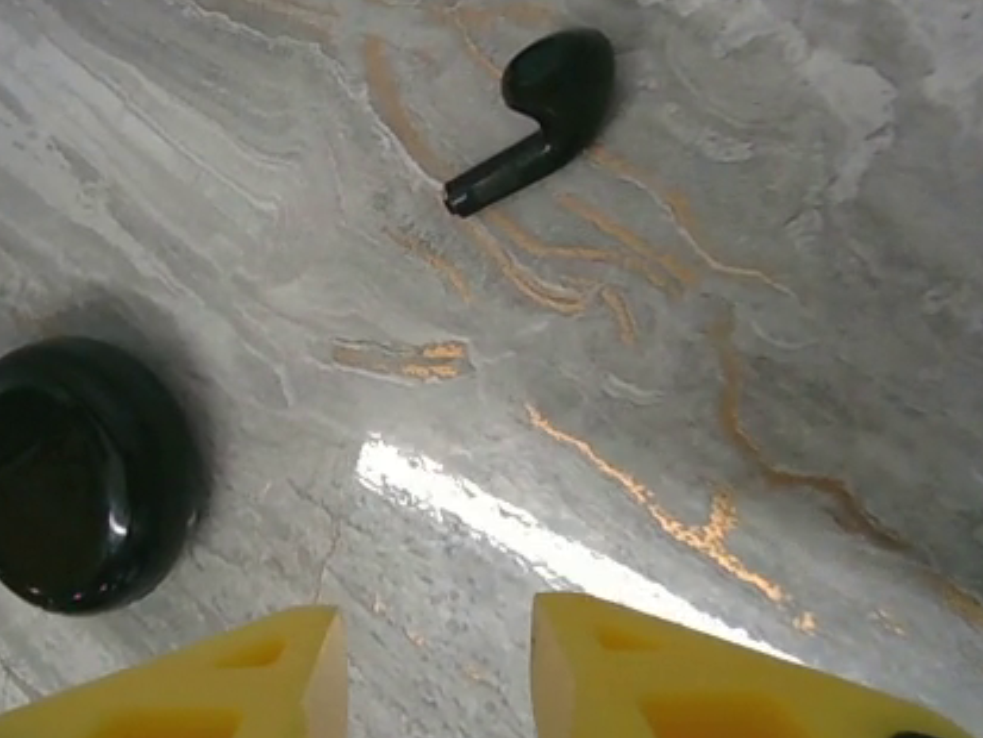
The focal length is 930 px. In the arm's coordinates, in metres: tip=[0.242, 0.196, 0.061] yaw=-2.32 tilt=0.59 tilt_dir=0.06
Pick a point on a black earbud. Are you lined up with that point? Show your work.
Black earbud: pixel (558, 79)
Spot straight below the gripper: (579, 512)
Error right in the image ≈ 0.003 m
Error up in the image ≈ 0.060 m
Image right, in the arm's axes = (cos(yaw), sin(yaw)) = (cos(-2.32), sin(-2.32)) = (-0.681, -0.732)
Image up, in the arm's axes = (-sin(yaw), cos(yaw)) = (0.732, -0.681)
Move = error right * image right + error up * image up = 0.003 * (-0.681, -0.732) + 0.060 * (0.732, -0.681) = (0.042, -0.043) m
Target = tip + move = (0.242, 0.196) + (0.042, -0.043) = (0.284, 0.153) m
Length of the move = sqrt(0.042^2 + (-0.043)^2) = 0.060 m
Lined up (within 0.02 m)? 0.060 >= 0.02, so no
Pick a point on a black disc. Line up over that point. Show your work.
Black disc: pixel (77, 460)
Spot straight below the gripper: (579, 512)
Error right in the image ≈ -0.081 m
Error up in the image ≈ 0.004 m
Image right, in the arm's axes = (cos(yaw), sin(yaw)) = (cos(-2.32), sin(-2.32)) = (-0.681, -0.732)
Image up, in the arm's axes = (-sin(yaw), cos(yaw)) = (0.732, -0.681)
Move = error right * image right + error up * image up = -0.081 * (-0.681, -0.732) + 0.004 * (0.732, -0.681) = (0.058, 0.057) m
Target = tip + move = (0.242, 0.196) + (0.058, 0.057) = (0.300, 0.253) m
Length of the move = sqrt(0.058^2 + 0.057^2) = 0.081 m
Lined up before the move (within 0.02 m)? 0.081 >= 0.02, so no
